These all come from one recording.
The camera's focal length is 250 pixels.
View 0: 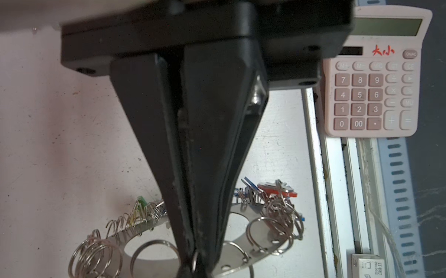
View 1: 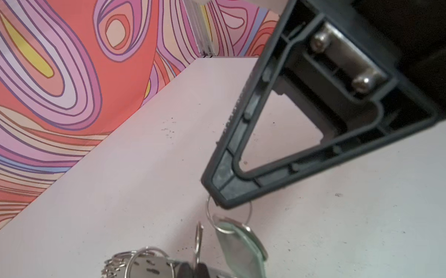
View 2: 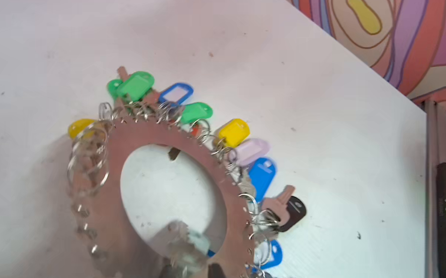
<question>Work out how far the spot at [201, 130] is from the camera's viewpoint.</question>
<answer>22.3cm</answer>
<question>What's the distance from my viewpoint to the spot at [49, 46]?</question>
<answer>21.7cm</answer>
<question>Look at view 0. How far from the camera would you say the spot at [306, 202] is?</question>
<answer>34.3cm</answer>
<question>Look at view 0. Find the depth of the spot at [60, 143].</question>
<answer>29.1cm</answer>
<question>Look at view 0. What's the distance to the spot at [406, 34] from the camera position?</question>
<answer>34.0cm</answer>
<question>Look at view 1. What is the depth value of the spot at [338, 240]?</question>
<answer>29.4cm</answer>
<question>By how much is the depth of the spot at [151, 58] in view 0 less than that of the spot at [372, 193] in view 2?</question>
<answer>23.8cm</answer>
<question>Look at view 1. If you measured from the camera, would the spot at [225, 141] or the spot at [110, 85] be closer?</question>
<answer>the spot at [225, 141]</answer>
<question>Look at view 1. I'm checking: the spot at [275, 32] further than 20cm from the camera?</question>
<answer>no</answer>
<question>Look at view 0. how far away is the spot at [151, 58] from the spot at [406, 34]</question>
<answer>37.3cm</answer>
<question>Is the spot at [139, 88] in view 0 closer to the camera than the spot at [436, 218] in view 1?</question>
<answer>yes</answer>
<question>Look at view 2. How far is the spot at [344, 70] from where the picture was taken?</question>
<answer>47.2cm</answer>
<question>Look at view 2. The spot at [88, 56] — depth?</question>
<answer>23.2cm</answer>
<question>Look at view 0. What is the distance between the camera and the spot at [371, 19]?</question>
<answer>32.5cm</answer>
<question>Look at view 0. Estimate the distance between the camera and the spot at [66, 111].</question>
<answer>29.4cm</answer>
